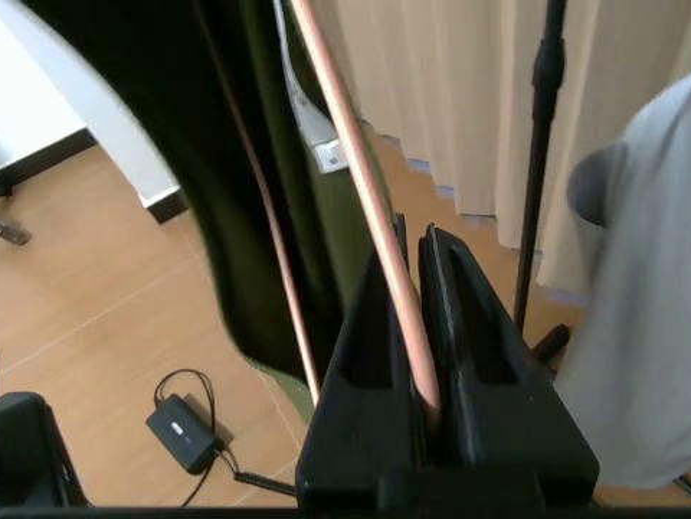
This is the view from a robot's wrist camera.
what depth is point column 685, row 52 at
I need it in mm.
534 mm.

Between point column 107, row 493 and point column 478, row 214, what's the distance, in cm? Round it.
121 cm.

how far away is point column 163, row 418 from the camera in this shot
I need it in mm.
1234 mm.

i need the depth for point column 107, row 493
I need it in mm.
1213 mm.

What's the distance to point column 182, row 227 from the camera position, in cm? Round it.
175 cm.

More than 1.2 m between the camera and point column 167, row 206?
Yes.

